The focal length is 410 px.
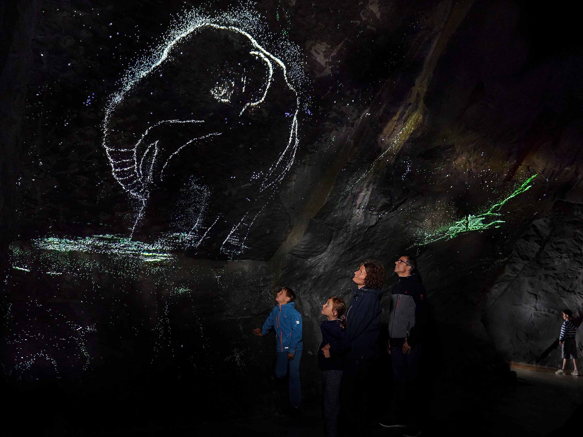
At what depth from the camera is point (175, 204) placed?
3894 millimetres

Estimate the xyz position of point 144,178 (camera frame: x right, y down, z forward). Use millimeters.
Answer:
(-1270, -347, 3580)

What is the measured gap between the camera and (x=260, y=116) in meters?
3.53

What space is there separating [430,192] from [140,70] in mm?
3377

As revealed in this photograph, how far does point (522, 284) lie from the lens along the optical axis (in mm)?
8084

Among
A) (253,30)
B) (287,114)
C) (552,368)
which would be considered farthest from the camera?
(552,368)

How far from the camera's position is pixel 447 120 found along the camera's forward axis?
4125 mm

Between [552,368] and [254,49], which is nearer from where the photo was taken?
[254,49]

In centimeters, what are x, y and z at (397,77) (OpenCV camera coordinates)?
(97, -129, 371)

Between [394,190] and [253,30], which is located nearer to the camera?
[253,30]

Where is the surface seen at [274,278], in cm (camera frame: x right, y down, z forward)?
(-20, 72, 495)

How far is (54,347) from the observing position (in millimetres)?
3496

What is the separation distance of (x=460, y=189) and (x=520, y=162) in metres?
0.81

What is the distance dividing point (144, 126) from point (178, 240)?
1.35m

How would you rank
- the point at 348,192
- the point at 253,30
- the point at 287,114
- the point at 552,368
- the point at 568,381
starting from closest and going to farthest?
the point at 253,30, the point at 287,114, the point at 348,192, the point at 568,381, the point at 552,368

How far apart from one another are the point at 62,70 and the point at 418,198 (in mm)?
3733

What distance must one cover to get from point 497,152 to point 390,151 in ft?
4.78

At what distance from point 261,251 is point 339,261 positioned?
3.35ft

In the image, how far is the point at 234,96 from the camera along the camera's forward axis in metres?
3.33

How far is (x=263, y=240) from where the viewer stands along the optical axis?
15.5 feet

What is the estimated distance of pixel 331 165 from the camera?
4207mm

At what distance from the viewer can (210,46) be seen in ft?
9.95

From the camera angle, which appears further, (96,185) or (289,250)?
(289,250)
